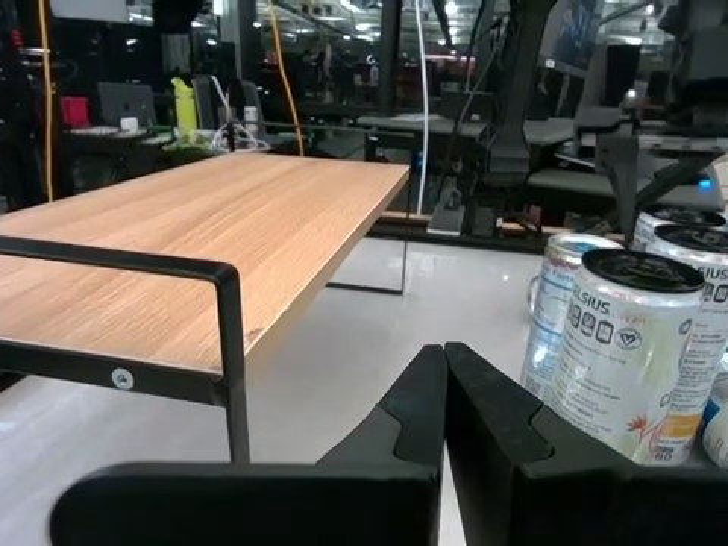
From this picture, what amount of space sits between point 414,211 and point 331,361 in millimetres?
711

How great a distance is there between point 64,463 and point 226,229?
18.4 cm

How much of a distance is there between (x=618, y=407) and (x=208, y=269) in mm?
196

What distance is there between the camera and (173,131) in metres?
2.500

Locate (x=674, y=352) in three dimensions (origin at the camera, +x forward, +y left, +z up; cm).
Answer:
(21.2, -14.0, -3.6)

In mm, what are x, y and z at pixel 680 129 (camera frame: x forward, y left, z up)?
(345, -232, 105)

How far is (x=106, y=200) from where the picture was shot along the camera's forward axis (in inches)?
12.85

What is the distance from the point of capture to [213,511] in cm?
3.6

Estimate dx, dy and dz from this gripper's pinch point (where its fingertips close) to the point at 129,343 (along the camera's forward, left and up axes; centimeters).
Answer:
(5.9, 9.5, -0.3)

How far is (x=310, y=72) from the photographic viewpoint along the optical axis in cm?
314.7

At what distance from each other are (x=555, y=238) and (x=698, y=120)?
13.5 centimetres

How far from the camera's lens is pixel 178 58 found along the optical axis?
332.2 centimetres

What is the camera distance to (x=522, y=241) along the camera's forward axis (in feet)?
2.437

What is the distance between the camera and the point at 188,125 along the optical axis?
8.530ft

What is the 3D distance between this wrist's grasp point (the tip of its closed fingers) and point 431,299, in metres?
0.452

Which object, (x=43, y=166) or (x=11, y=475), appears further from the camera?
(x=43, y=166)

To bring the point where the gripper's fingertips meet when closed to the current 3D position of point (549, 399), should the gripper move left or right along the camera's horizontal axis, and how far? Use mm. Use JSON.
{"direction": "right", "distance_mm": 84}

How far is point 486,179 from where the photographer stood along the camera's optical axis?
2.273ft

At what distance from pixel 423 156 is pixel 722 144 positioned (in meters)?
0.805

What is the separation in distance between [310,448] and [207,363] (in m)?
0.188

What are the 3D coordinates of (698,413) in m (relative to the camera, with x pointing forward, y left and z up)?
(0.279, -0.200, -0.084)

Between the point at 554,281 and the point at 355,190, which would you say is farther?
the point at 355,190

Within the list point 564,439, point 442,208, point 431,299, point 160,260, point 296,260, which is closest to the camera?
point 564,439

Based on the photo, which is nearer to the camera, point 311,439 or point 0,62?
point 311,439

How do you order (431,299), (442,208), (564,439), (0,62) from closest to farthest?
(564,439) → (431,299) → (442,208) → (0,62)

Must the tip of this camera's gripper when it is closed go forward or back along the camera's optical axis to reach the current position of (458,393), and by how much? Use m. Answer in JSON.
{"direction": "back", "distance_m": 0.027}

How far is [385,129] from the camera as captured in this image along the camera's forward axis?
1.180 metres
